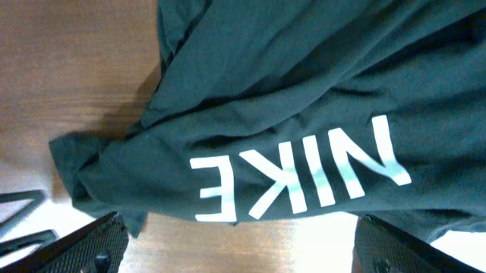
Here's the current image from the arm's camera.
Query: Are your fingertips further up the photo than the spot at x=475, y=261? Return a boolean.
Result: true
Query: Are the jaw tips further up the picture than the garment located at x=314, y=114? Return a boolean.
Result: false
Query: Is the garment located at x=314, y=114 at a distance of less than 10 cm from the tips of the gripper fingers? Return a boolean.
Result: false
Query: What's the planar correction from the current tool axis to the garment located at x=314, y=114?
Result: right 8.0 cm, down 2.1 cm
